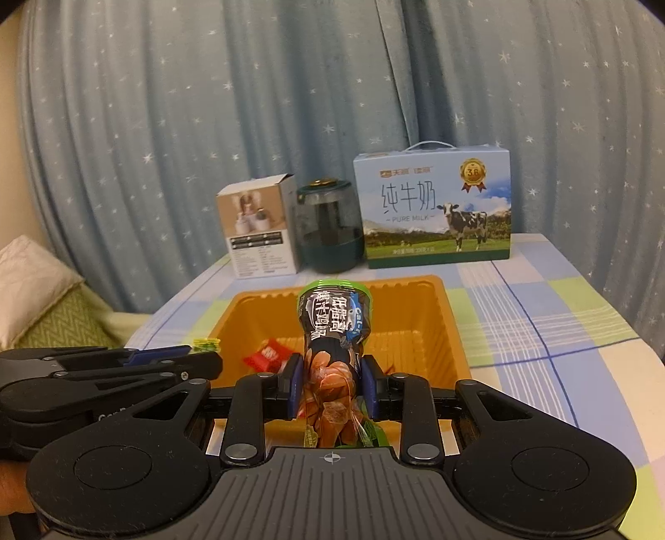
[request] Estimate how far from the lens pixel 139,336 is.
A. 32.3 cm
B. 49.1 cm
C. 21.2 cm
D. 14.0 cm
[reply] B
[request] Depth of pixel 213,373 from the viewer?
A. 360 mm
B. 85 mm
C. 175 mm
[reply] C
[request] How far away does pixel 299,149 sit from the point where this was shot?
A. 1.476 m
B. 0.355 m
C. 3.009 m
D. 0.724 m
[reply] D
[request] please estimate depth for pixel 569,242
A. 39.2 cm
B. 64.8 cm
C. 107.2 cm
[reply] B
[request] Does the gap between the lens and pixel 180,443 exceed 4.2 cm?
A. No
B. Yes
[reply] B
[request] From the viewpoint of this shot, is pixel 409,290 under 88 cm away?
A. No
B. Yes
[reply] B
